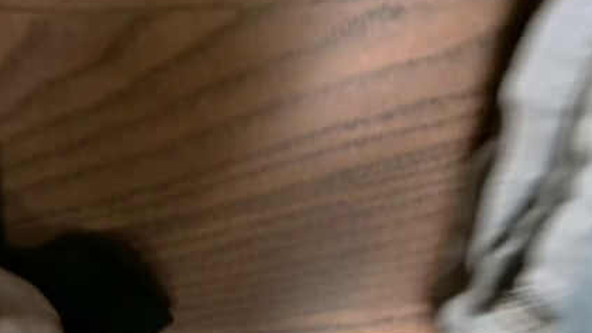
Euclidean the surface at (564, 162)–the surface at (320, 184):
99 millimetres.
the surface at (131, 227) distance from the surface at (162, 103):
48 millimetres.
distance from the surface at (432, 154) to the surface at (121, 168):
113 millimetres.
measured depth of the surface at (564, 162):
174 millimetres.
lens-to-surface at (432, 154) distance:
172 millimetres.
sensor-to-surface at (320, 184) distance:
174 millimetres.
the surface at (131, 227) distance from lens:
176 millimetres.
